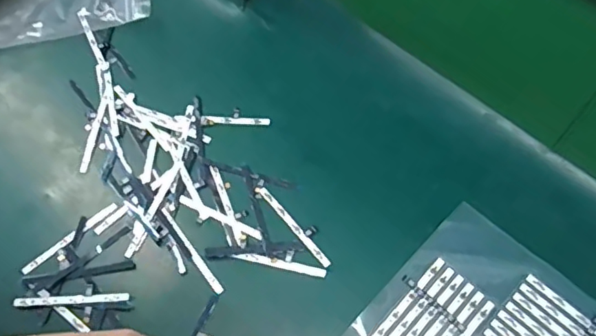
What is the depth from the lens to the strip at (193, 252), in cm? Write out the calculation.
Opposite edges: (160, 210), (221, 293)
Real size parallel to the image plane ≈ 5.7 cm
Size in the image = √((221 - 160)² + (293 - 210)²) = 103 px
Focal length ≈ 550 px
Depth = focal length · real size / size in the image = 550 · 5.7 / 103 = 30.4 cm
